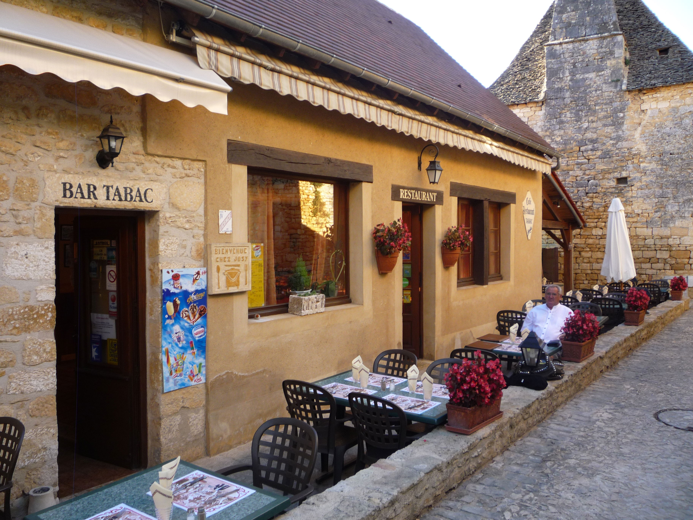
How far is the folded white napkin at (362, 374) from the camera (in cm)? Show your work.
Edge pixels: (361, 362), (361, 388)
Real span ~ 20.7 cm
Span in pixels = 388 - 362 = 26 px
Focal length ~ 550 px
Depth = focal length * real span / span in pixels = 550 * 20.7 / 26 = 437.9 cm
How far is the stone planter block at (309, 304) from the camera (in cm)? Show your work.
Edge pixels: (288, 305), (324, 304)
Real span ~ 36.9 cm
Span in pixels = sqrt((324 - 288)**2 + (305 - 304)**2) = 36 px
Depth = focal length * real span / span in pixels = 550 * 36.9 / 36 = 563.8 cm
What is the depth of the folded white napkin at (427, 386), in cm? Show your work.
Edge pixels: (426, 371), (426, 400)
Real span ~ 21.8 cm
Span in pixels = 400 - 371 = 29 px
Depth = focal length * real span / span in pixels = 550 * 21.8 / 29 = 413.4 cm
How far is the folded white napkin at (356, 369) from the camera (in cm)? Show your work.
Edge pixels: (357, 356), (358, 381)
Real span ~ 21.2 cm
Span in pixels = sqrt((358 - 357)**2 + (381 - 356)**2) = 25 px
Depth = focal length * real span / span in pixels = 550 * 21.2 / 25 = 466.4 cm
